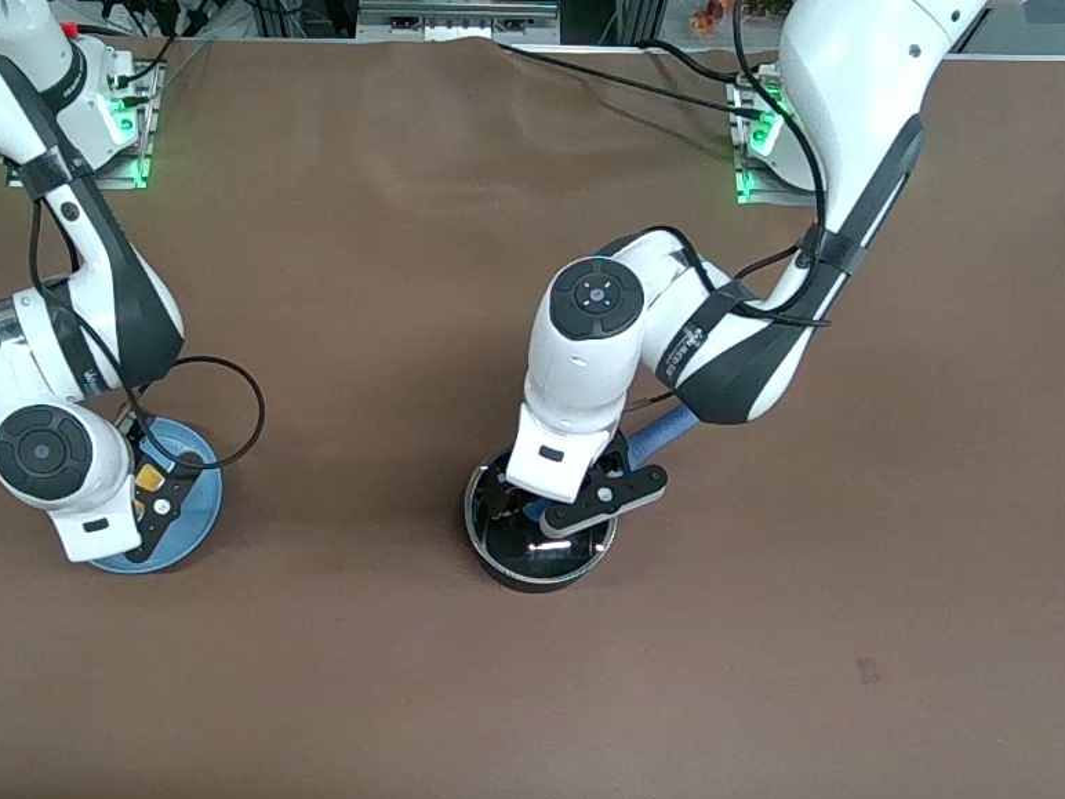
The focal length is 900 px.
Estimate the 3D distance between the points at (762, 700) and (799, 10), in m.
0.709
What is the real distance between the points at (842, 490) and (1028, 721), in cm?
32.7
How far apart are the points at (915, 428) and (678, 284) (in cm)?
61.0
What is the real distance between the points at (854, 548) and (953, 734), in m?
0.232
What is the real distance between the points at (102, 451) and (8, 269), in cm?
67.8
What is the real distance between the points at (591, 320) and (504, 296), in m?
0.568
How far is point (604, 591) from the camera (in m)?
1.073
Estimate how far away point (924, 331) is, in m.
1.180
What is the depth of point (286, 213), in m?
1.243
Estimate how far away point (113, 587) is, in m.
1.070
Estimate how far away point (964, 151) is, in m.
1.279
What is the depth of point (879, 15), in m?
0.596
